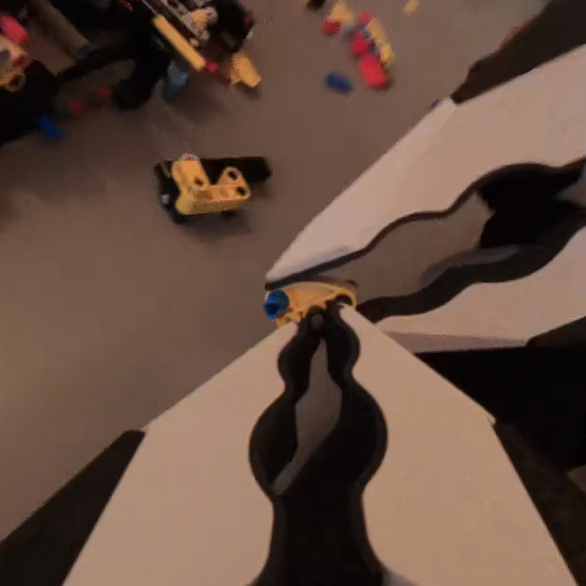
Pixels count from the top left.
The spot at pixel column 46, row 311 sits 7.7 in from the camera.
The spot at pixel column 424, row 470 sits 3.3 in from the camera.
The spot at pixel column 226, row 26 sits 11.9 in from the camera.
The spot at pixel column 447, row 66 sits 17.8 in from the camera.
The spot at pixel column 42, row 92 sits 8.6 in from the camera.
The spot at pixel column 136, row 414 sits 7.5 in from the camera.
